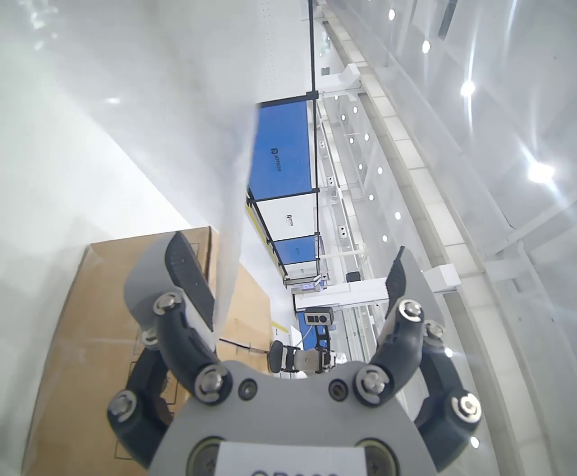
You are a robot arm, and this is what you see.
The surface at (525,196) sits 127.9 inches from the camera.
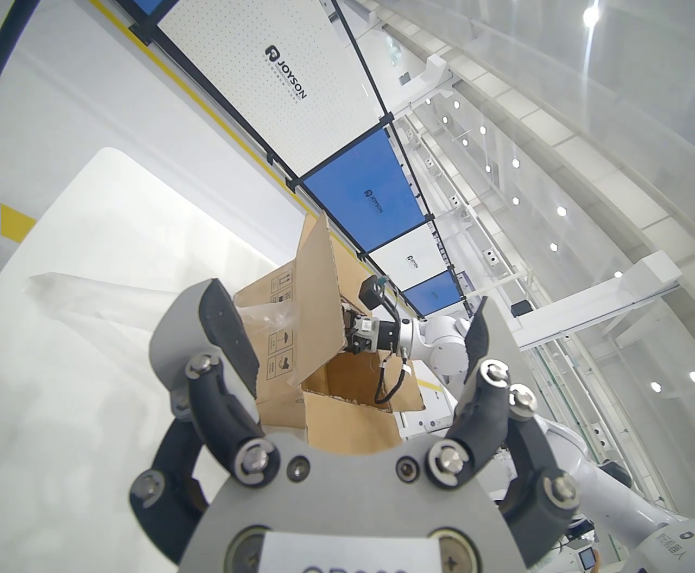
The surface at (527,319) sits 197.8 inches from the camera.
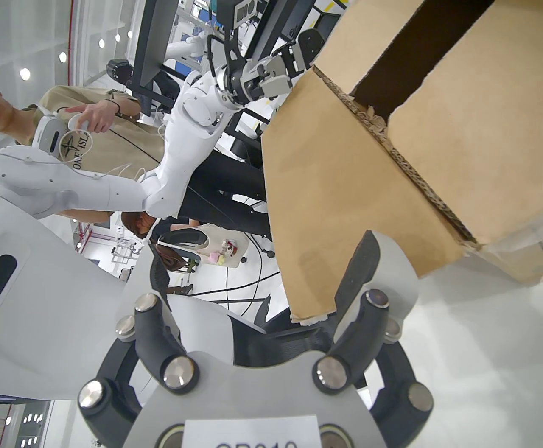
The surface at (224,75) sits 13.7 inches from the camera.
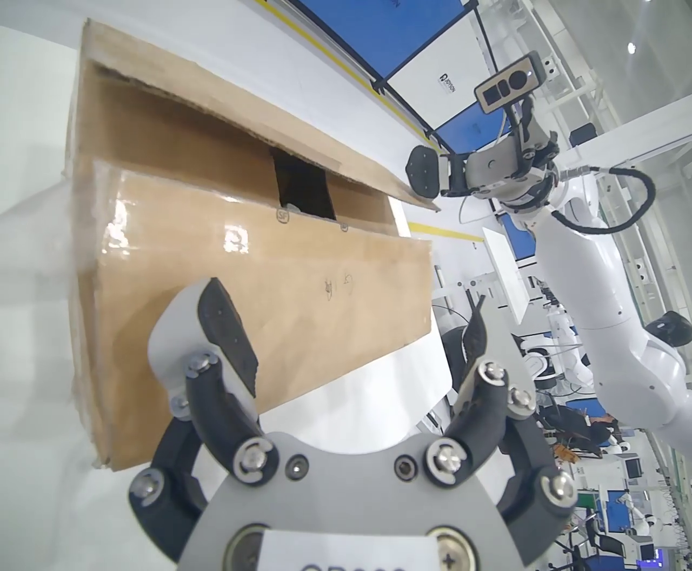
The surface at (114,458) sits 3.6 inches from the camera.
